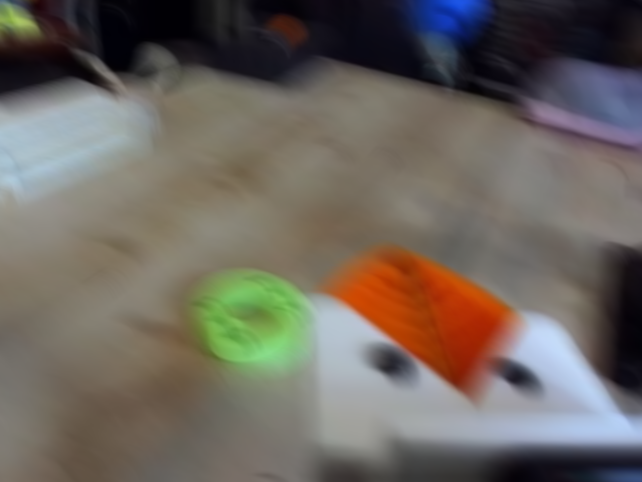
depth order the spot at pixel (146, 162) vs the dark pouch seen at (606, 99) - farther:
the dark pouch seen at (606, 99)
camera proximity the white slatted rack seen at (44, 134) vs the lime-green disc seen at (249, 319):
the lime-green disc
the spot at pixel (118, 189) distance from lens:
21.3 inches
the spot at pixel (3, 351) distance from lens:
13.6 inches
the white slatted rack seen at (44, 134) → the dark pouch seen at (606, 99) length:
31.8 inches
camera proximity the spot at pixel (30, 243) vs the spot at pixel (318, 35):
the spot at pixel (30, 243)
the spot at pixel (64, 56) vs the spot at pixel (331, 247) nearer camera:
the spot at pixel (331, 247)
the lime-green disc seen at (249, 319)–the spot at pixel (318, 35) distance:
28.7 inches
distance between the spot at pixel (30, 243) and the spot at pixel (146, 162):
7.5 inches
